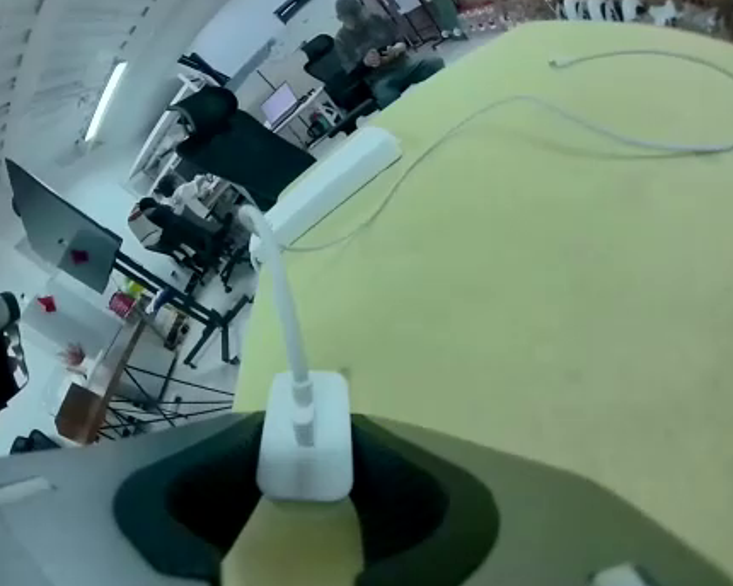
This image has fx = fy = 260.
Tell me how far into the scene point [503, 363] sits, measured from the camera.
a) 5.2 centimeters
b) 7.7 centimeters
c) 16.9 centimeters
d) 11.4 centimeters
d
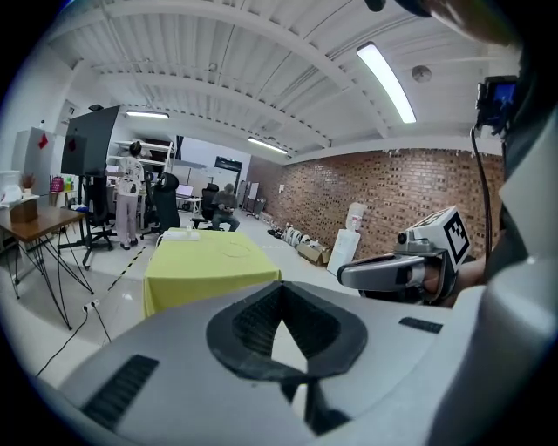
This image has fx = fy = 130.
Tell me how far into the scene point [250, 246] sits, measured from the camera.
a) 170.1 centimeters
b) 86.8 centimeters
b
